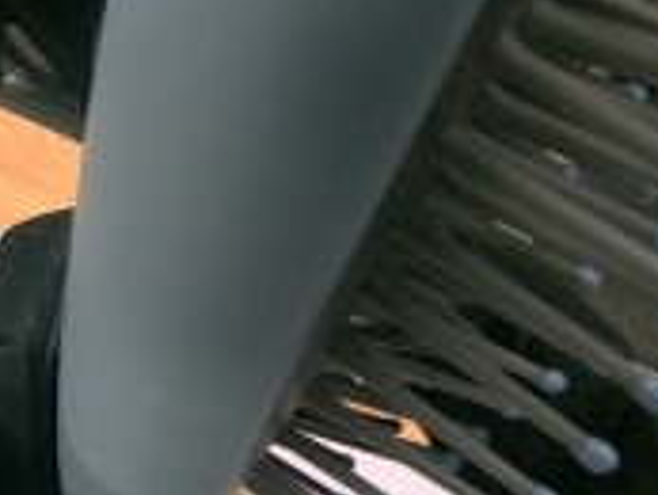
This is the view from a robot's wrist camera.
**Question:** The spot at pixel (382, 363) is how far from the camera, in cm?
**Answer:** ~8.0 cm

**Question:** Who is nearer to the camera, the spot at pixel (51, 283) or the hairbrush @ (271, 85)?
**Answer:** the hairbrush @ (271, 85)

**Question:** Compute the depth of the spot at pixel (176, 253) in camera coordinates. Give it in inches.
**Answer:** ~2.3 in

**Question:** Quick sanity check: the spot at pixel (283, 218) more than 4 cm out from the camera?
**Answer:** yes

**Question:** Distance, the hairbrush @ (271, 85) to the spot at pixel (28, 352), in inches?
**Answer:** ~1.5 in

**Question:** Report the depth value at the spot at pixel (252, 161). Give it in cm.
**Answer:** ~5.4 cm

